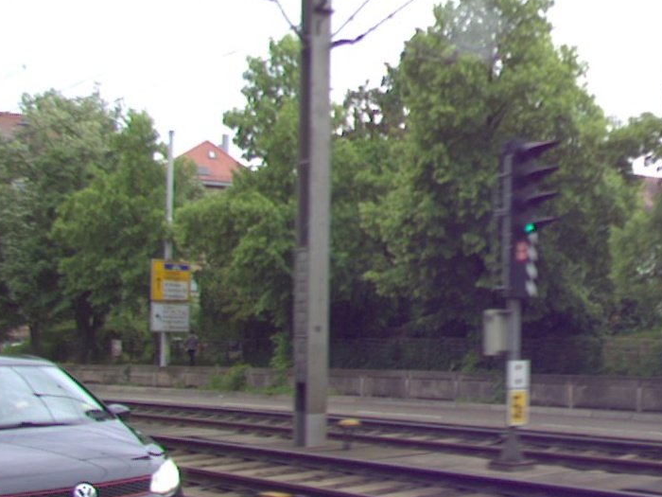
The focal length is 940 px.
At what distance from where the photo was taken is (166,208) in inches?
1786

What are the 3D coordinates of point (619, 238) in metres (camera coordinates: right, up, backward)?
(6.95, 0.30, -22.12)

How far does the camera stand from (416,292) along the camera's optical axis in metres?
28.4

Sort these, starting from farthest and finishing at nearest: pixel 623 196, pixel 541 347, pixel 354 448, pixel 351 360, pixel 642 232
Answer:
pixel 351 360 > pixel 541 347 > pixel 623 196 > pixel 642 232 > pixel 354 448

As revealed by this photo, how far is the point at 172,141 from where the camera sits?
43.5m

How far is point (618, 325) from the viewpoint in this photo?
32580 millimetres

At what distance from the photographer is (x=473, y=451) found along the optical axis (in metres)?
11.9

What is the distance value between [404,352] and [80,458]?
97.2ft

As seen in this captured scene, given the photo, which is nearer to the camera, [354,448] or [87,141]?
[354,448]

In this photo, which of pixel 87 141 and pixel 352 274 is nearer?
pixel 352 274

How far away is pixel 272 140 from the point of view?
36048 mm

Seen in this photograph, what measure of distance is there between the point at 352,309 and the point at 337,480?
26.2 metres

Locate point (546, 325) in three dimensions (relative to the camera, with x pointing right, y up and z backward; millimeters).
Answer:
(6972, -2383, -30155)

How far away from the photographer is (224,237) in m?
36.0

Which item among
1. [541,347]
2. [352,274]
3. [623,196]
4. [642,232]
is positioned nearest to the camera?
[642,232]

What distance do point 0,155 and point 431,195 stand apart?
30.3m

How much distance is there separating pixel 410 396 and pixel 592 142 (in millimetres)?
9909

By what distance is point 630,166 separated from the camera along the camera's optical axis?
21847 mm

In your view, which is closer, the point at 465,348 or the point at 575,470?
the point at 575,470

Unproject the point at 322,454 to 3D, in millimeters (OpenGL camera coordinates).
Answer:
(-93, -2600, -12417)

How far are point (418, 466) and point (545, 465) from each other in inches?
59.2

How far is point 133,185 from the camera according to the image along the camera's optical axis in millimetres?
44649

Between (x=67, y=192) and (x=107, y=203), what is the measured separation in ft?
37.5
